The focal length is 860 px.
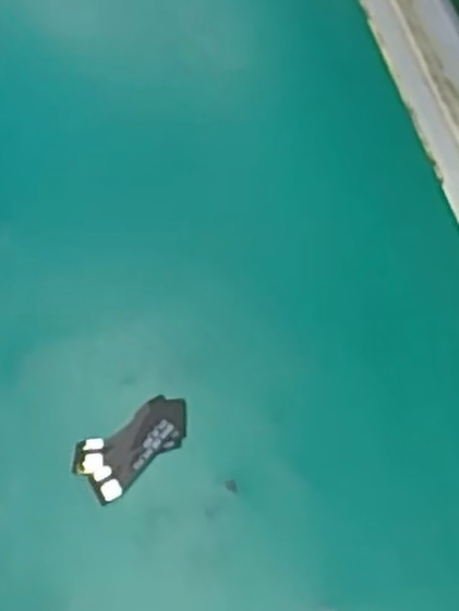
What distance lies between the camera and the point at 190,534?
0.259m

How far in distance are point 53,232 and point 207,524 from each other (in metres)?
0.315

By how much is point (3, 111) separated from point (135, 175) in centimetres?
9.2

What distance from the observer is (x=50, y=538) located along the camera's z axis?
262 mm

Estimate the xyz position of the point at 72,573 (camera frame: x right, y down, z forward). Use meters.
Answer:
(-0.046, 0.078, 0.254)

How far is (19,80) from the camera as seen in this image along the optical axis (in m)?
0.522

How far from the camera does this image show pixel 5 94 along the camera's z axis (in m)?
0.522

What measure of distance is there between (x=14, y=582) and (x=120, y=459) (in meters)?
0.047

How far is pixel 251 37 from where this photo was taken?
0.471 meters

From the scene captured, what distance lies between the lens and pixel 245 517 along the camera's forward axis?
0.864ft

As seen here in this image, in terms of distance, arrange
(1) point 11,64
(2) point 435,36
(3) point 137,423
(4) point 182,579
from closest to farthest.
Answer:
(4) point 182,579
(3) point 137,423
(2) point 435,36
(1) point 11,64

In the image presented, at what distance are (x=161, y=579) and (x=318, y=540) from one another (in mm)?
49

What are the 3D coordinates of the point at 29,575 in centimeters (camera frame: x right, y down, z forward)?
(-5.9, 8.0, 25.6)

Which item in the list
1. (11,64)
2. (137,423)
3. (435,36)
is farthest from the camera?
(11,64)

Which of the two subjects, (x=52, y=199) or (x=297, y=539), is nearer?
(x=297, y=539)

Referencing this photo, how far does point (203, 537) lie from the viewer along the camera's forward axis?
10.18 inches

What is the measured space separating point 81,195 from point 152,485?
0.308 metres

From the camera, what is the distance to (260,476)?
272 millimetres

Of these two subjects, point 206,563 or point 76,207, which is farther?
point 76,207

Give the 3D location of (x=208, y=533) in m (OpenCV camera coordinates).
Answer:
(-0.006, 0.067, 0.259)

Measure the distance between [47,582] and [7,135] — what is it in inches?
13.64

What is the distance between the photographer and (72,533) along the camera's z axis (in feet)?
0.858

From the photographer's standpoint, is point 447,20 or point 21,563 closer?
point 21,563
